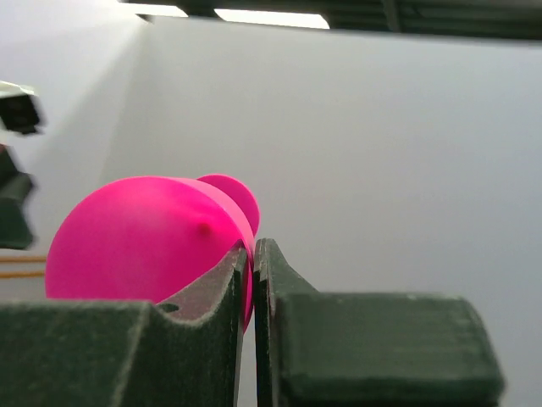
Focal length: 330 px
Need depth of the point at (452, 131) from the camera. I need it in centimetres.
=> 55.6 centimeters.
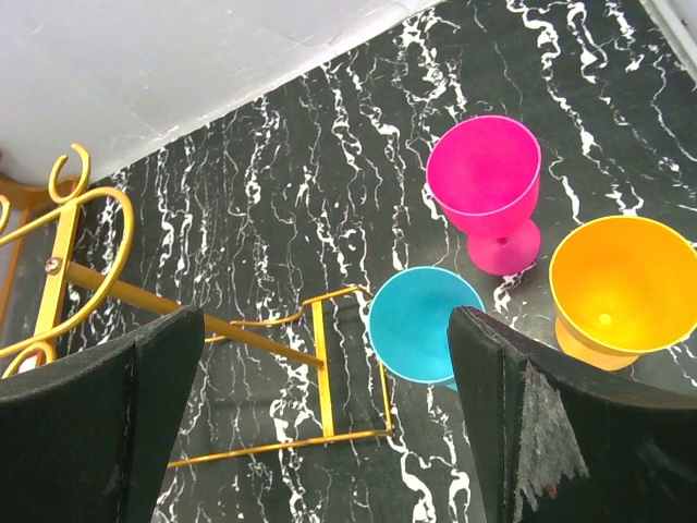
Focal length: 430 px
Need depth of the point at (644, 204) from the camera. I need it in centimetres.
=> 41.3 centimeters.
